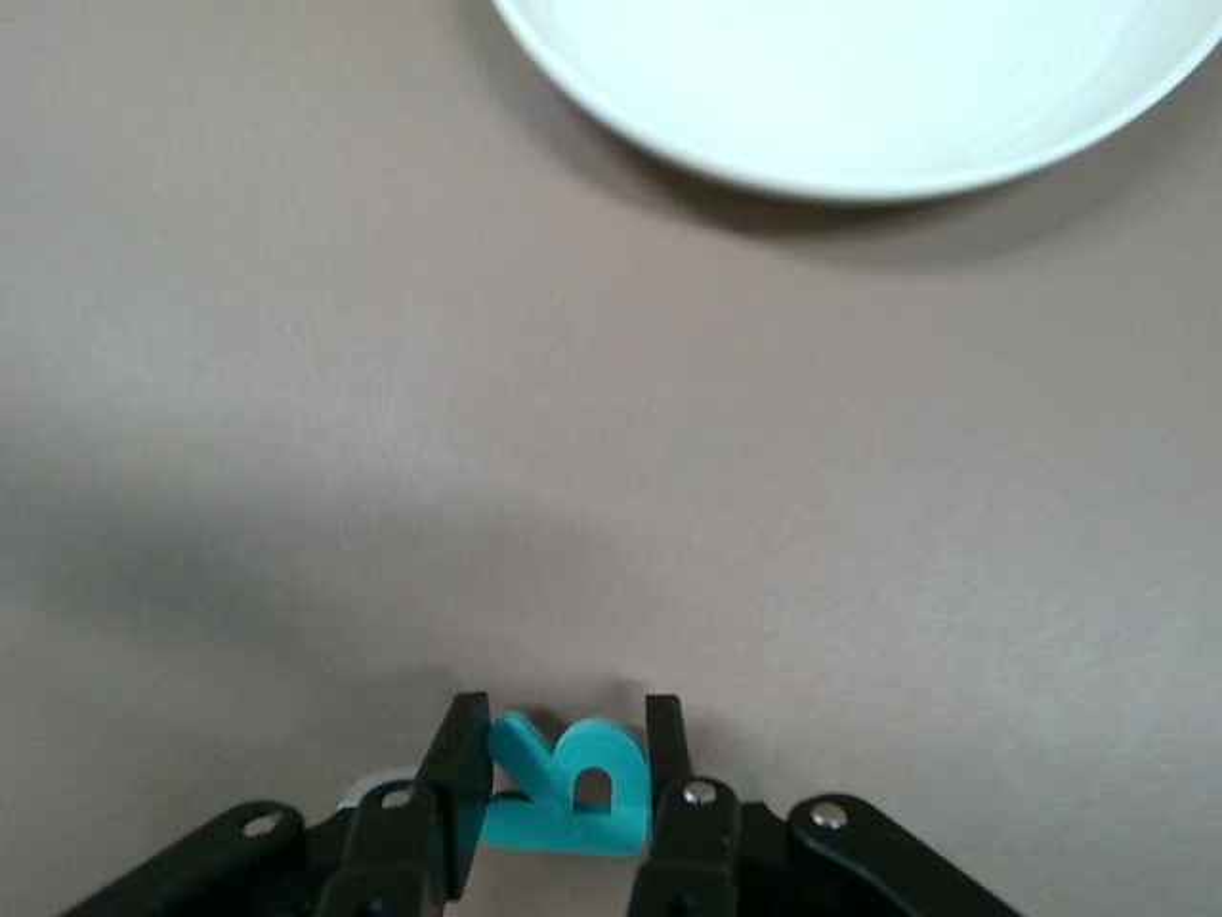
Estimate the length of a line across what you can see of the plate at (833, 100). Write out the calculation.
Actual span ≈ 13.4 cm
Edges: (573, 101), (1158, 101)
Apparent span = 1158 - 573 = 585 px
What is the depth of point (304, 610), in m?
0.184
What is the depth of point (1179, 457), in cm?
17.8
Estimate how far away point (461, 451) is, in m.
0.189
